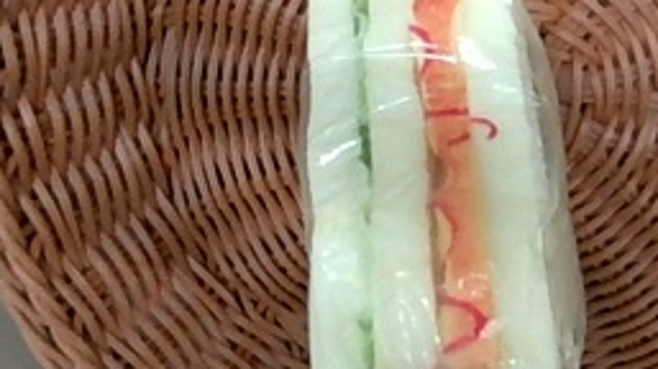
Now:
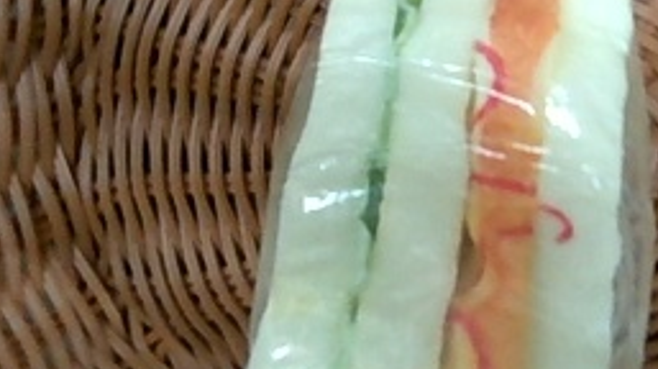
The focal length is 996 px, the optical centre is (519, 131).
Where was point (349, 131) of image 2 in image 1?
[339, 106]
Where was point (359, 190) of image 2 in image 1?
[353, 141]
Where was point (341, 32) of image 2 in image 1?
[320, 44]
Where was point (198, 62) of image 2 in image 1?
[236, 97]
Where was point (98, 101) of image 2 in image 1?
[174, 145]
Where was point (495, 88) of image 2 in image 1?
[427, 52]
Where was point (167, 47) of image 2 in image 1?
[212, 92]
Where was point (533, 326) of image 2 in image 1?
[483, 196]
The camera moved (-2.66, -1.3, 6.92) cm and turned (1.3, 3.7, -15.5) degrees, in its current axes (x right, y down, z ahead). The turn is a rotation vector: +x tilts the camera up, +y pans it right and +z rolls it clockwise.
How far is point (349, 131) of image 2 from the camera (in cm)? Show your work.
Match in image 1: (339, 106)
Lens distortion: small
With the camera's turn undone = (339, 106) rotated by (-1.3, -3.7, 15.5) degrees = (283, 72)
Shift in x = 283 - 349 = -66 px
Pixels from centre = 283 - 519 = -236 px
Depth = (focal length × move right - pixels from centre × move ahead) / shift = (996 × (-2.66) - (-236) × 6.92) / (-66) = (-2649.36 - (-1633.12)) / (-66) = -1016.24 / (-66) = 15.4 cm
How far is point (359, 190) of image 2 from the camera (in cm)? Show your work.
Match in image 1: (353, 141)
Lens distortion: small
With the camera's turn undone = (353, 141) rotated by (-1.3, -3.7, 15.5) degrees = (287, 110)
Shift in y = 110 - 190 = -80 px
Pixels from centre = 110 - 131 = -21 px
Depth = (focal length × move down - pixels from centre × move ahead) / shift = (996 × (-1.3) - (-21) × 6.92) / (-80) = (-1294.8 - (-145.32)) / (-80) = -1149.48 / (-80) = 14.4 cm
